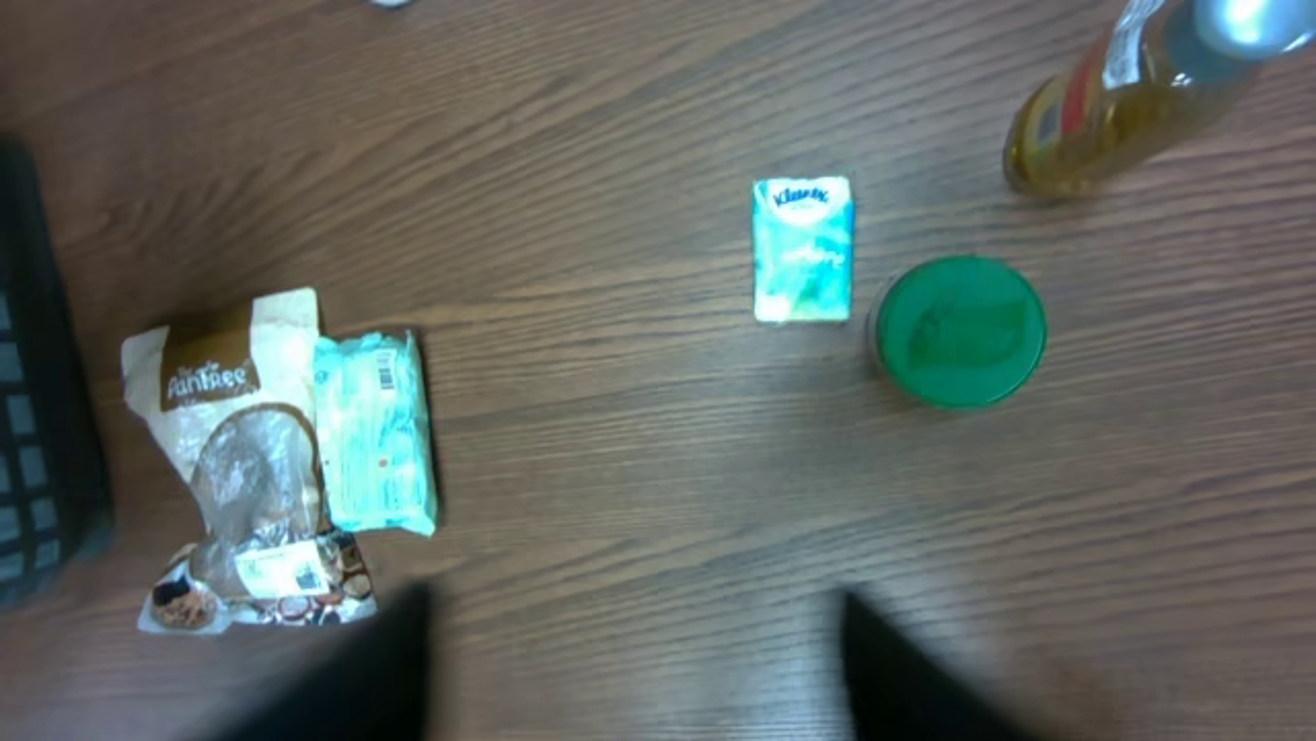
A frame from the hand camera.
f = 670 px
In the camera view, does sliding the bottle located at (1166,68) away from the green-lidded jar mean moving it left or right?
right
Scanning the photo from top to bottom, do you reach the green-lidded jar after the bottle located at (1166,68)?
yes
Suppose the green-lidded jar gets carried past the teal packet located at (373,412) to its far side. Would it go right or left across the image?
left
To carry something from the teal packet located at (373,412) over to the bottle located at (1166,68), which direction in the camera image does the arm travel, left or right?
right
